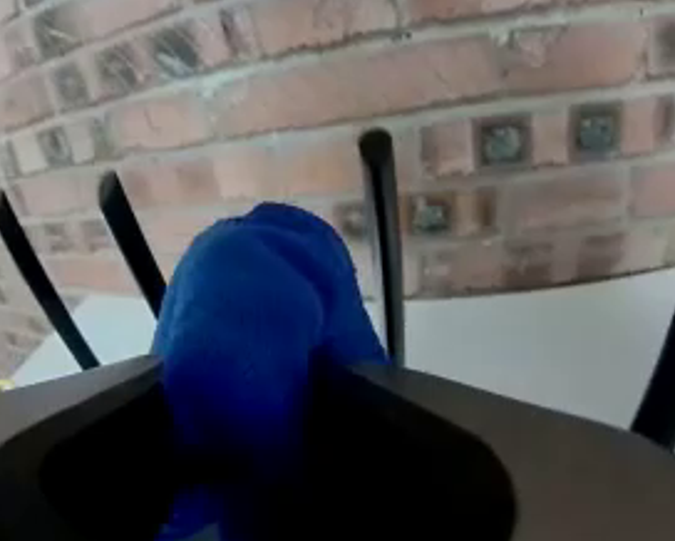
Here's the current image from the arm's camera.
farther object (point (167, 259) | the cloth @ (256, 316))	point (167, 259)
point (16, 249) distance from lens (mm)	156
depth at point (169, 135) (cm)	31
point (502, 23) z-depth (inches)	9
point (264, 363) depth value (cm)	9
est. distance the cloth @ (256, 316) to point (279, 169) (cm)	25
